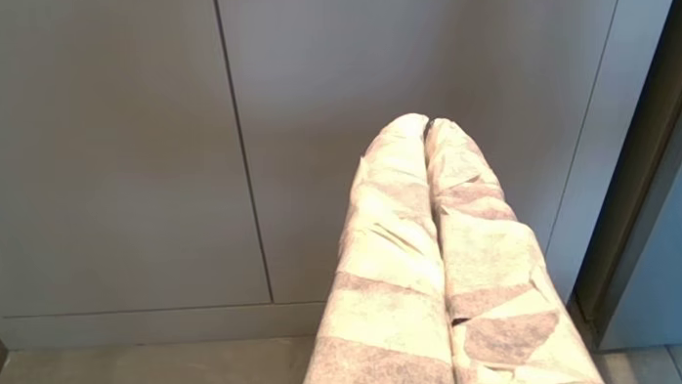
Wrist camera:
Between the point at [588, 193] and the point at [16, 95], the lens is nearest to the point at [16, 95].
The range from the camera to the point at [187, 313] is 111 cm.
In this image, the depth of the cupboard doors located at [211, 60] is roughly 76 cm.
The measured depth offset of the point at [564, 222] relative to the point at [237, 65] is 23 cm.
